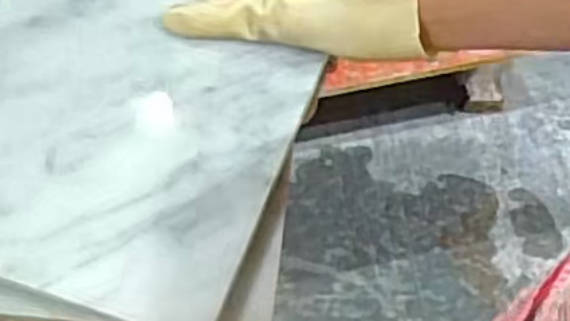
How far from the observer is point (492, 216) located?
4.469 ft

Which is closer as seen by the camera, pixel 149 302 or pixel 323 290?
pixel 149 302

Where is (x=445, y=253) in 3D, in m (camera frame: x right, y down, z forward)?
(0.246, 0.141, 1.323)

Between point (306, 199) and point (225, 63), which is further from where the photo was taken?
point (306, 199)

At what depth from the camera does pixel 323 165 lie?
1.402 meters

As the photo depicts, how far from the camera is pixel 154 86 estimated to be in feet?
1.578

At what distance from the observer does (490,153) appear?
1.426 metres

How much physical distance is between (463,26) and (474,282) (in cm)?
92.2

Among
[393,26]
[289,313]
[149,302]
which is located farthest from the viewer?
[289,313]

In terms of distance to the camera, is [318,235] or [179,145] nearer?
[179,145]

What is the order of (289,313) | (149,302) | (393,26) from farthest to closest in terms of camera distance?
(289,313)
(393,26)
(149,302)

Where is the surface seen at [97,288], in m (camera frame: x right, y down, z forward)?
(-0.090, 0.061, 0.414)

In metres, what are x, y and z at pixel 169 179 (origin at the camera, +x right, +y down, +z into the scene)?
(-0.060, 0.010, 0.448)

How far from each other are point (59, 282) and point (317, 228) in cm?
93.5

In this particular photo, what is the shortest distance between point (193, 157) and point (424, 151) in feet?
3.310

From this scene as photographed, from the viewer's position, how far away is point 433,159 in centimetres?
142.1

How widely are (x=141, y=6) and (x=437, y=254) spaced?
2.972ft

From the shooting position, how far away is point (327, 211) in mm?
1356

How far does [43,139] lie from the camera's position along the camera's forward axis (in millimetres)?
461

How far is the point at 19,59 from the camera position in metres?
0.488

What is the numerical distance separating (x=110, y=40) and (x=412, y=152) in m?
0.979

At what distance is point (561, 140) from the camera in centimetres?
142.8

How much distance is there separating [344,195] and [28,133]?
943 millimetres
